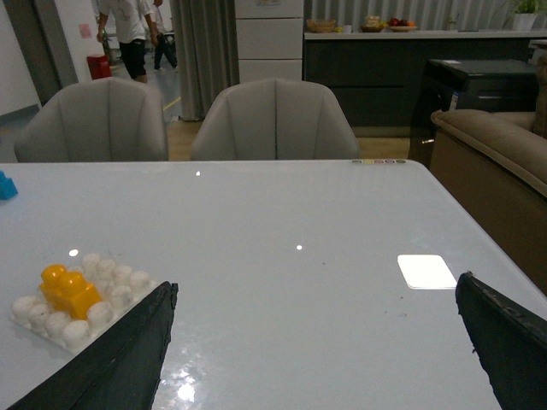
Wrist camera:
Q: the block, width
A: 0.071 metres
